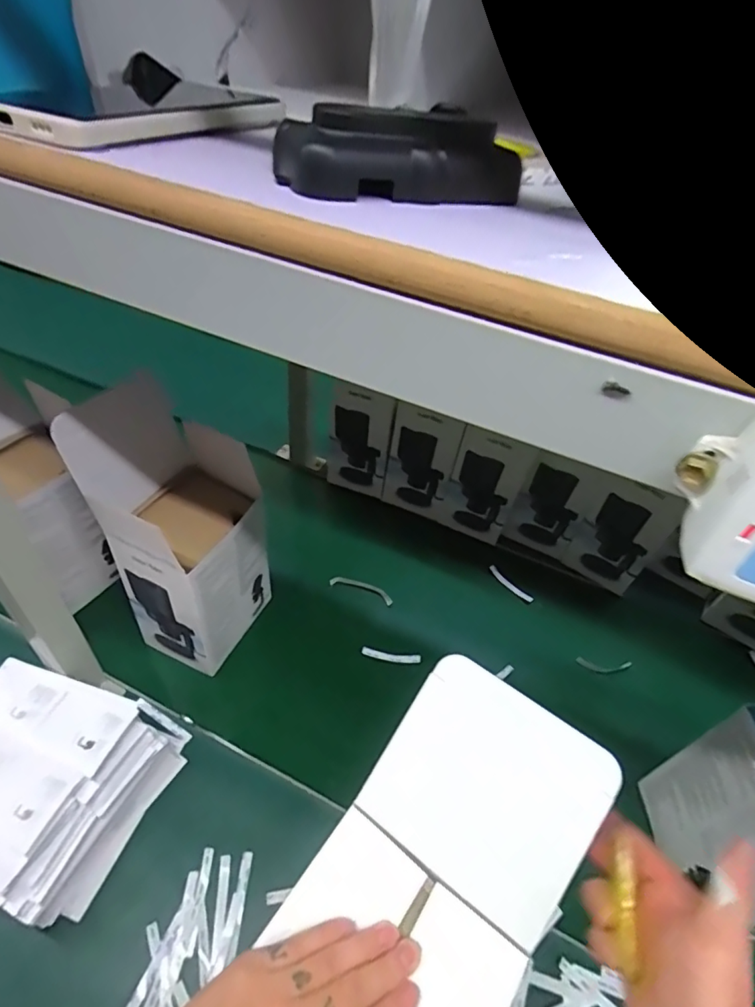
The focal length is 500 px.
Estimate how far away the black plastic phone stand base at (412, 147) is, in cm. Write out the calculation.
Opposite edges: (272, 149), (522, 163)
Real size ~ 10.7 cm
Size in pixels = sqrt((522 - 272)**2 + (163 - 149)**2) = 250 px
Depth = focal length * real size / size in pixels = 500 * 10.7 / 250 = 21.4 cm
